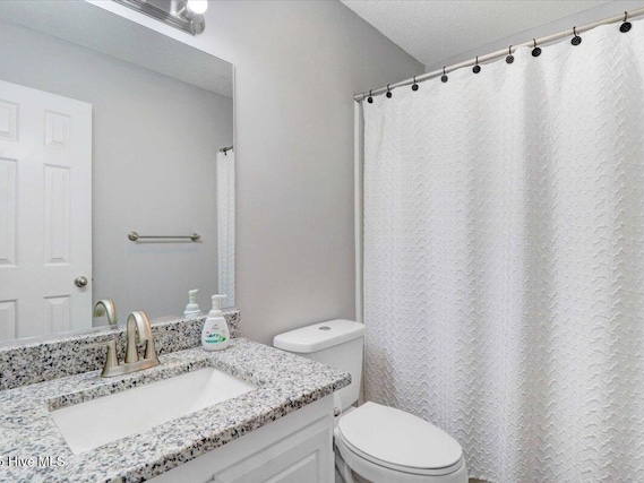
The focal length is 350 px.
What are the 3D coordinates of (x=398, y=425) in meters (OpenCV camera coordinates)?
(0.29, 0.69, 1.31)

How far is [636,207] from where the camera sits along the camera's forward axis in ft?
3.83

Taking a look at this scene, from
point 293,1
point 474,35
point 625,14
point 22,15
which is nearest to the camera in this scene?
point 22,15

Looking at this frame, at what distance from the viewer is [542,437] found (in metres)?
1.34

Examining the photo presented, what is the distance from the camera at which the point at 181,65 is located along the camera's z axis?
1208 mm

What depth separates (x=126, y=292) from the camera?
3.54 ft

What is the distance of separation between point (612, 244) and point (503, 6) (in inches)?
53.4

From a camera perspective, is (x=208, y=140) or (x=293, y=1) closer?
(x=208, y=140)

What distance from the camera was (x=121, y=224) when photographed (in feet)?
3.52

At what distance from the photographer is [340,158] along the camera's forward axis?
180 centimetres

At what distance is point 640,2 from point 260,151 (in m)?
2.00

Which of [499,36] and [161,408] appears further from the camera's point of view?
[499,36]

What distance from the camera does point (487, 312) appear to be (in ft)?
4.84

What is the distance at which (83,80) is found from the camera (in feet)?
3.27

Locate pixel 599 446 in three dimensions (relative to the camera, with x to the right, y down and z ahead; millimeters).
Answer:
(977, 722, 1223)

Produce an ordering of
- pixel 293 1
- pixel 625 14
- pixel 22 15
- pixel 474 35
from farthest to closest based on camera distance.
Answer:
pixel 474 35 → pixel 293 1 → pixel 625 14 → pixel 22 15

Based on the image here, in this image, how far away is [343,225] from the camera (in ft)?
5.97

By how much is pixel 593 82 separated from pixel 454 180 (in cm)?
57

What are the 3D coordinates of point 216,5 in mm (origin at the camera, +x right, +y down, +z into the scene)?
(-387, -870, 1285)

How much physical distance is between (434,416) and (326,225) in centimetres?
102

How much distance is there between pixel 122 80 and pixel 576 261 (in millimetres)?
1655

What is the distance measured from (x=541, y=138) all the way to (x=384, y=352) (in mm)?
1177

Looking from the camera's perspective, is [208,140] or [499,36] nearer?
[208,140]
